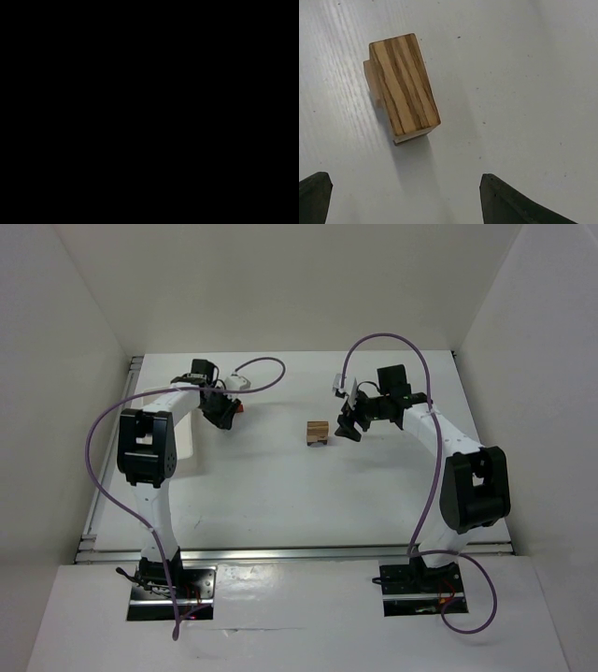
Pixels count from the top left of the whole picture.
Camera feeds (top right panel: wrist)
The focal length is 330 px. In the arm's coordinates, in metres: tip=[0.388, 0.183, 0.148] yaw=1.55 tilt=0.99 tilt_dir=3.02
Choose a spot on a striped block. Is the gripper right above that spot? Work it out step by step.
Striped block: at (405, 87)
Going straight down, the gripper lands at: (388, 177)
Offset right in the image ≈ 0.006 m
Offset up in the image ≈ 0.055 m
Image right, in the arm's axes = (cos(yaw), sin(yaw)) = (cos(1.55), sin(1.55)) = (0.021, 1.000)
Image up, in the arm's axes = (-sin(yaw), cos(yaw)) = (-1.000, 0.021)
Move = offset right × image right + offset up × image up = 0.006 × (0.021, 1.000) + 0.055 × (-1.000, 0.021) = (-0.055, 0.007) m
Target = tip + move = (0.388, 0.183) + (-0.055, 0.007) = (0.333, 0.190) m
Distance to move = √((-0.055)² + 0.007²) = 0.055 m
Lined up (within 0.02 m)? 0.055 ≥ 0.02, so no
